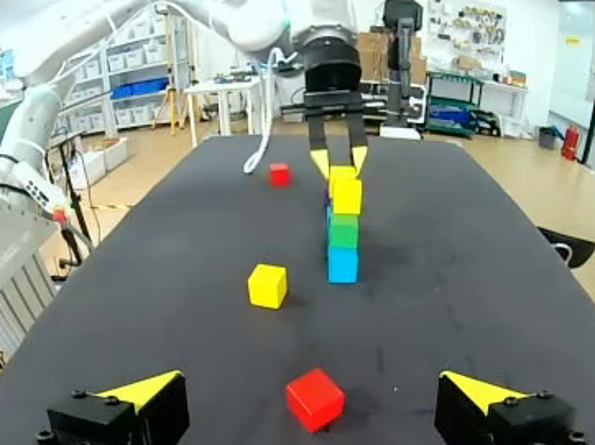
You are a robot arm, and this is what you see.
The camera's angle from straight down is 61 deg.
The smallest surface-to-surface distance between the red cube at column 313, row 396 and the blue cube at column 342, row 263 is 14.4 cm.
